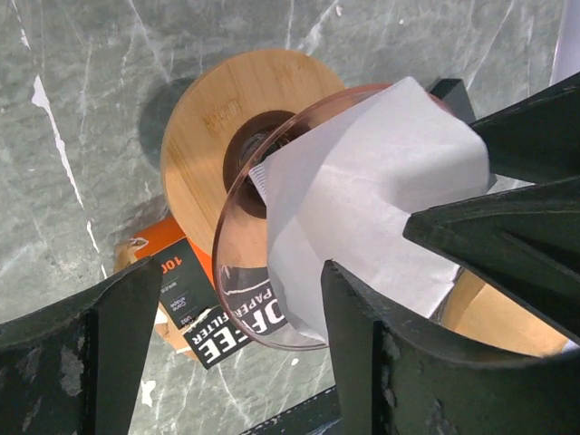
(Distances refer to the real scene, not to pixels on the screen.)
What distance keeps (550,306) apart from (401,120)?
0.088 m

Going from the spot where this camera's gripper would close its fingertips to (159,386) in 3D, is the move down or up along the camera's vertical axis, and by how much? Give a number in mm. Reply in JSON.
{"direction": "down", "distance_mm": 157}

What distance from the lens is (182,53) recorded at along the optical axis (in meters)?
0.304

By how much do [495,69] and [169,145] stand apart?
45.6cm

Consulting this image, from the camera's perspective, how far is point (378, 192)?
0.152 metres

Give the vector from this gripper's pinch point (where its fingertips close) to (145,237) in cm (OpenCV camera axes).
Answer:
(-9.7, -0.2, 15.8)

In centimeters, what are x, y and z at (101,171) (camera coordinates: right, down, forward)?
(-15.0, -3.7, 30.0)

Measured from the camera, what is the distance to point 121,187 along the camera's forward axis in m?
0.312

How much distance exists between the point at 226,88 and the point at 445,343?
0.503 feet

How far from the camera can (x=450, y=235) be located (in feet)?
0.518

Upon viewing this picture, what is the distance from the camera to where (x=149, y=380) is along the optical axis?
38.5 cm

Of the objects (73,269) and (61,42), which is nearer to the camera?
(61,42)

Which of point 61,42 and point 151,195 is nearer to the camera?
point 61,42

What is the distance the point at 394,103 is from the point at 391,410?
0.355 feet

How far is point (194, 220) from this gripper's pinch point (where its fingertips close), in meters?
0.063

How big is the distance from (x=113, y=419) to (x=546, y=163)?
0.208m

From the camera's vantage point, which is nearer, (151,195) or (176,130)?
(176,130)

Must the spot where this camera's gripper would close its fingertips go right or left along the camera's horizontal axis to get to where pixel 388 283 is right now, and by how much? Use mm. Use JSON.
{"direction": "right", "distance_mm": 61}

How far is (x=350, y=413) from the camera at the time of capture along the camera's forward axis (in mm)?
105

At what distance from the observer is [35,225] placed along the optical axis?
0.287 m

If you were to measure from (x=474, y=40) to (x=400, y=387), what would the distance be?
488 mm

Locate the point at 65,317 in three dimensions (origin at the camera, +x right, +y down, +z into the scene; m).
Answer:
(-0.049, 0.022, 0.081)

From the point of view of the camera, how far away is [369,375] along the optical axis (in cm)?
8.8

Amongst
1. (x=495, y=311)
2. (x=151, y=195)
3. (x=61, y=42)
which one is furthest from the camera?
(x=151, y=195)

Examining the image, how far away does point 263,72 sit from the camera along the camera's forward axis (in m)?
0.194

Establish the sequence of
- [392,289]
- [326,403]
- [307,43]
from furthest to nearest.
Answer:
1. [326,403]
2. [307,43]
3. [392,289]

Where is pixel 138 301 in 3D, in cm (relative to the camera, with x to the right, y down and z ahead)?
(-4.7, 2.6, 11.6)
